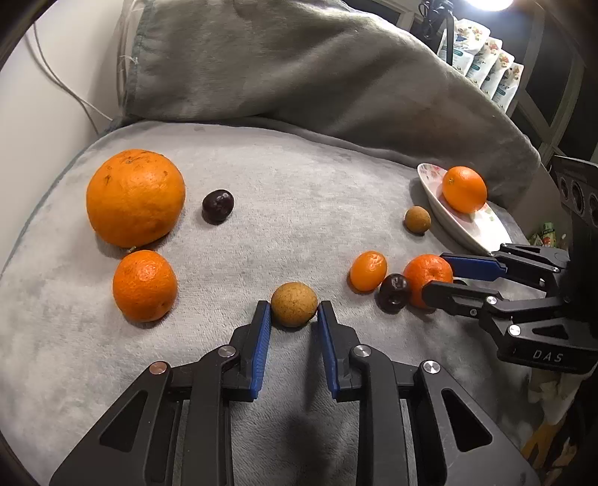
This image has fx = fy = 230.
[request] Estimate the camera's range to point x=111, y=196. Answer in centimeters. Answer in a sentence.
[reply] Point x=111, y=196 sits 9.5 cm from the camera.
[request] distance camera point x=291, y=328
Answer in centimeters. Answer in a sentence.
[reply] Along the camera's viewing axis, point x=291, y=328 is 12.1 cm out.
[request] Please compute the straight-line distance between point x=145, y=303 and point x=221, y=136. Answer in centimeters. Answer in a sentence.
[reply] From point x=145, y=303 to point x=221, y=136 it is 21.9 cm.
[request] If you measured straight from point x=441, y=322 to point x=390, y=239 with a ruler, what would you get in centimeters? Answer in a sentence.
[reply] The straight-line distance between point x=441, y=322 and point x=390, y=239 is 8.4 cm.
